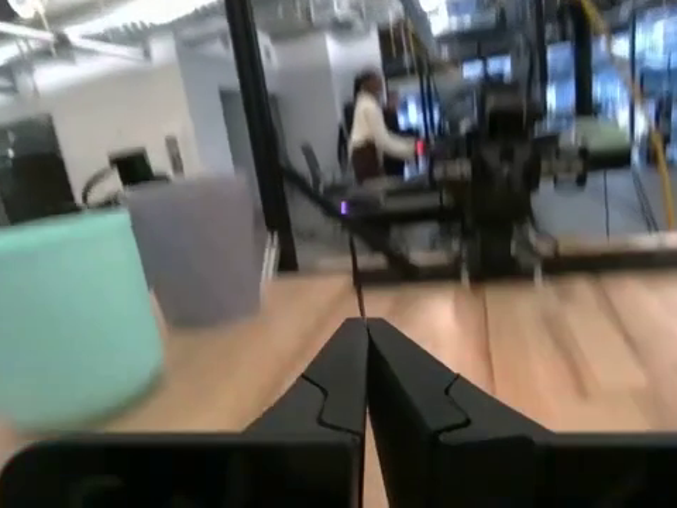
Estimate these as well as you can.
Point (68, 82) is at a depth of 198in.
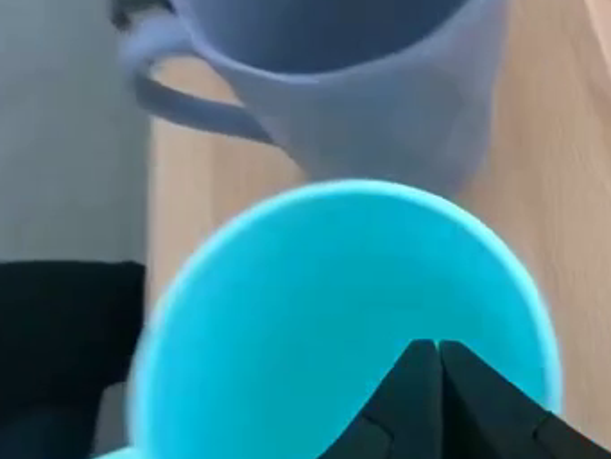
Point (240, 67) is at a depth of 6in.
